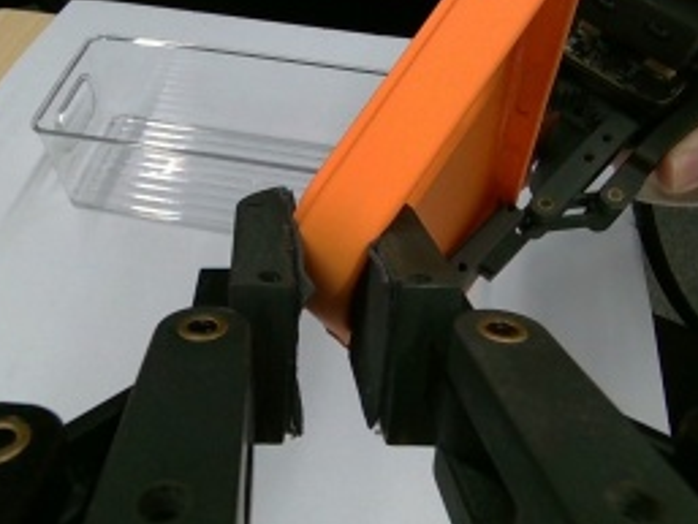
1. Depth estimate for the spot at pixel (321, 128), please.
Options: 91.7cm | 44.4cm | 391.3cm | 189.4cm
44.4cm
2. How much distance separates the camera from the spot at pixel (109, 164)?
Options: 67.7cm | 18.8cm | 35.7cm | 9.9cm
35.7cm
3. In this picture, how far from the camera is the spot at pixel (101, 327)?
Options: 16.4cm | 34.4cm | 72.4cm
34.4cm
